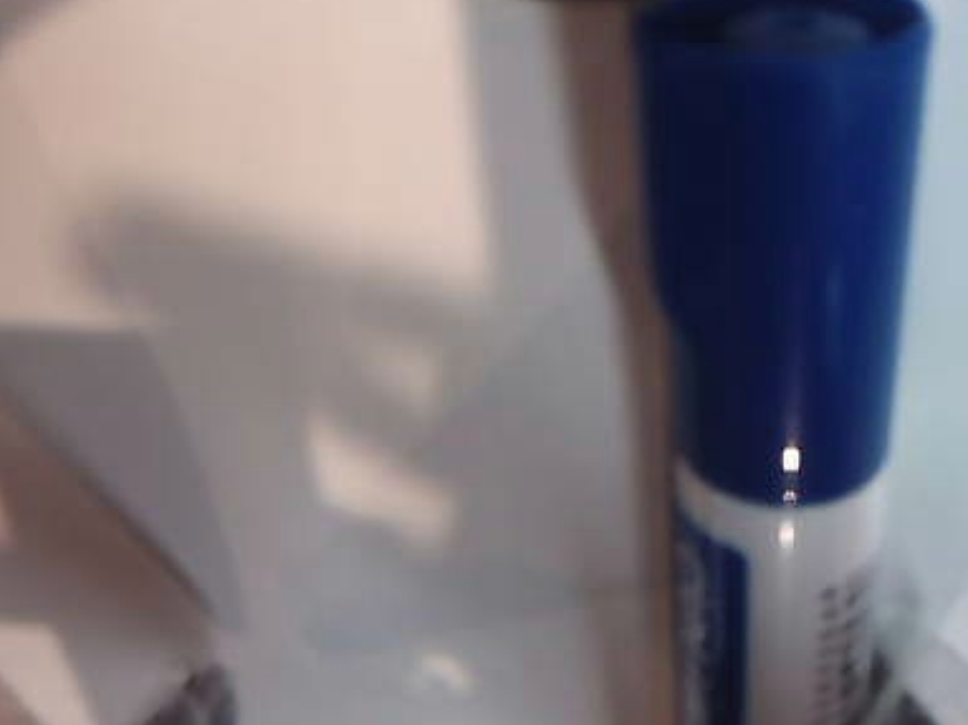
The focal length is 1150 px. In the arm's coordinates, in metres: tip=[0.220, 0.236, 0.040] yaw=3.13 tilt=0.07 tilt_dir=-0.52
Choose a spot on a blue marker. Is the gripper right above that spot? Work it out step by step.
Blue marker: pixel (789, 377)
Going straight down, the gripper lands at: (568, 581)
Error right in the picture ≈ 0.018 m
Error up in the picture ≈ 0.035 m
Picture right, in the arm's axes = (cos(yaw), sin(yaw)) = (cos(3.13), sin(3.13)) = (-1.000, 0.012)
Picture up, in the arm's axes = (-sin(yaw), cos(yaw)) = (-0.012, -1.000)
Move = error right × picture right + error up × picture up = 0.018 × (-1.000, 0.012) + 0.035 × (-0.012, -1.000) = (-0.018, -0.035) m
New position = tip + move = (0.220, 0.236) + (-0.018, -0.035) = (0.202, 0.201) m
Length of the move = √((-0.018)² + (-0.035)²) = 0.039 m
Lined up (within 0.02 m)? 0.039 ≥ 0.02, so no
